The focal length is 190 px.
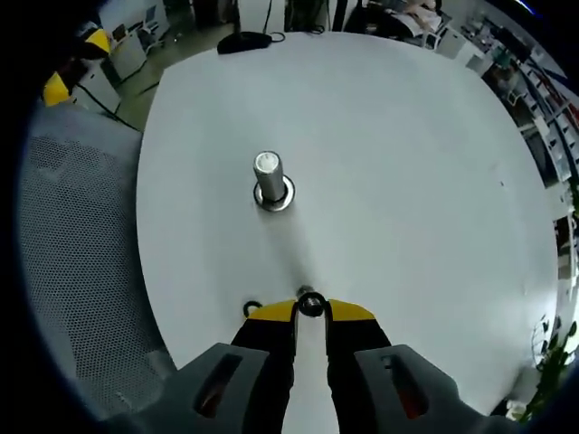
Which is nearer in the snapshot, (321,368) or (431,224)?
(321,368)

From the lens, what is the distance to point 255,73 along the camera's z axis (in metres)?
0.228

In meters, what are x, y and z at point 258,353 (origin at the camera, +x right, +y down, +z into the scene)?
(-0.017, 0.050, 0.056)

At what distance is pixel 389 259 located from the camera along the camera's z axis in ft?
0.569

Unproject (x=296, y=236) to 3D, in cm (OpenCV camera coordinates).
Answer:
(-0.7, 1.6, 17.2)

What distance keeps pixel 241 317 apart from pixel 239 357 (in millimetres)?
110

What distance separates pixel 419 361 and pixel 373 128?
239 mm

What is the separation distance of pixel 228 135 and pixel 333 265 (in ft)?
0.593

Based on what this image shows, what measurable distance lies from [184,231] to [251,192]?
0.263ft

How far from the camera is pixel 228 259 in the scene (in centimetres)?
16.2

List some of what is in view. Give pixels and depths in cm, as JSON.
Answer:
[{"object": "stud", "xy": [270, 174], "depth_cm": 11.7}, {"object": "table", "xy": [408, 163], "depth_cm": 20.4}, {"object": "small washer", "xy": [311, 303], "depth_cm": 12.2}]

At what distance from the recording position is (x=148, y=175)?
6.91 inches

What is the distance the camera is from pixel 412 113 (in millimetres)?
232

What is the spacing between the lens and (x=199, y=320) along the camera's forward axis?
0.145m

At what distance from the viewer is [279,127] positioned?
0.660ft

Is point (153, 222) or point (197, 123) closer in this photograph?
point (153, 222)

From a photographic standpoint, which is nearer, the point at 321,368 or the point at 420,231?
the point at 321,368

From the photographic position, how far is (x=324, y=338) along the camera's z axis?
0.151 metres
